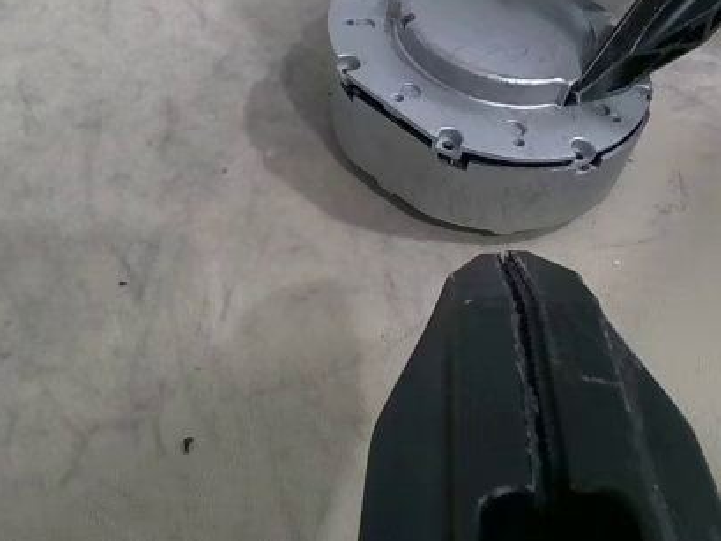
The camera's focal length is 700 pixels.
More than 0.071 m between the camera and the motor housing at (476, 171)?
yes
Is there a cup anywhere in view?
No, there is no cup in view.
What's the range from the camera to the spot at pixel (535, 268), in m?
0.085 m
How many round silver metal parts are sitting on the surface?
There is one round silver metal part.
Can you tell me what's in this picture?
A round silver metal part sits on a scuffed, pale surface, with a black gripper in the foreground and another dark tool touching the part at the upper right.
